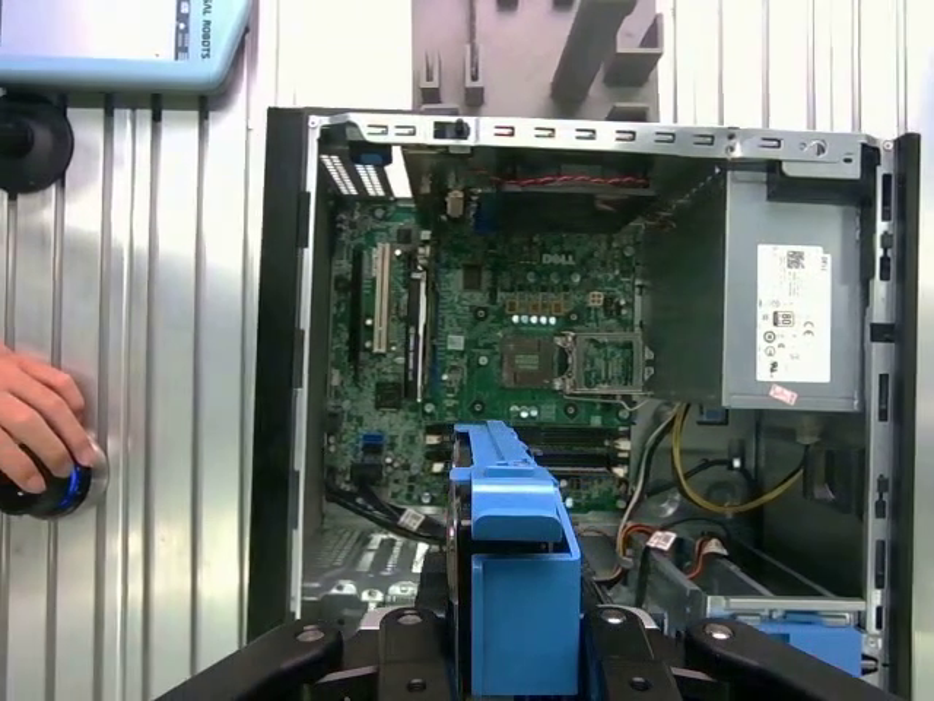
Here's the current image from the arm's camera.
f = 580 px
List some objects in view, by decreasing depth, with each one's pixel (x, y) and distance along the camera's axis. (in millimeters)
1. green motherboard: [447, 322], 466 mm
2. blue plastic drive caddy: [838, 646], 312 mm
3. blue plastic drive caddy: [526, 612], 113 mm

